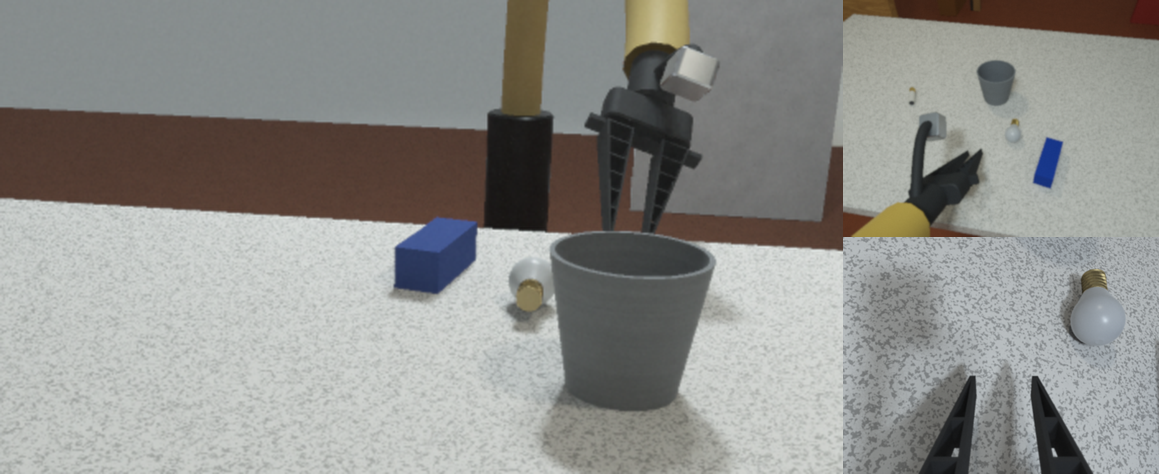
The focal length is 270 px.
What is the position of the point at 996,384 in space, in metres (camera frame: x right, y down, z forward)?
(-0.003, 0.016, 0.148)

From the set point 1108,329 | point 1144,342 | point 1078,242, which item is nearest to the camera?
point 1108,329

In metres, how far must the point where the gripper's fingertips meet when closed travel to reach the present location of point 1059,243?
0.153

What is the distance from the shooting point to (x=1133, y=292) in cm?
22.7

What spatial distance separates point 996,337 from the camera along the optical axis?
0.161 m

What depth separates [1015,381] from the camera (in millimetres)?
153

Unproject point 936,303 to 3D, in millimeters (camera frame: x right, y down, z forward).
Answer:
(-37, -30, 157)

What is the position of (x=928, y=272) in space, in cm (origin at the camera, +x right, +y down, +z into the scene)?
(-4.4, -5.0, 16.5)

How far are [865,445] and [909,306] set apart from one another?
7.5cm

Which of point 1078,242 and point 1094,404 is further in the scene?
point 1078,242

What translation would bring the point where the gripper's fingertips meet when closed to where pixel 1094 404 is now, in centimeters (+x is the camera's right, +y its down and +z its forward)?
(5.4, 1.6, 4.4)

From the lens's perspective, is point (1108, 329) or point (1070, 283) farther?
point (1070, 283)

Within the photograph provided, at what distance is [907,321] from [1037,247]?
0.120m

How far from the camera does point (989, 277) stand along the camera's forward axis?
180 millimetres

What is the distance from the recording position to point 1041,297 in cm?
18.8

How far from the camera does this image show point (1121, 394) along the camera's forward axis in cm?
17.4

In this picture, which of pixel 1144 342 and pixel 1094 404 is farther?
pixel 1144 342

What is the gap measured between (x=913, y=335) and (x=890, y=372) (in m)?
0.024

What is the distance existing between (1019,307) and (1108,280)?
0.092 m

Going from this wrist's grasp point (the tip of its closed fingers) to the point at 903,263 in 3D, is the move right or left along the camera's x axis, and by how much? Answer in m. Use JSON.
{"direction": "left", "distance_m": 0.059}

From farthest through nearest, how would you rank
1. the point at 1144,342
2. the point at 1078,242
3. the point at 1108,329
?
the point at 1078,242
the point at 1144,342
the point at 1108,329

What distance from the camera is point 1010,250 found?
198mm

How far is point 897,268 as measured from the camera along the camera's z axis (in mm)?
159

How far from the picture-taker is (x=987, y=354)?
154 millimetres

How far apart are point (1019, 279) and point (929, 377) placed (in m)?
0.095
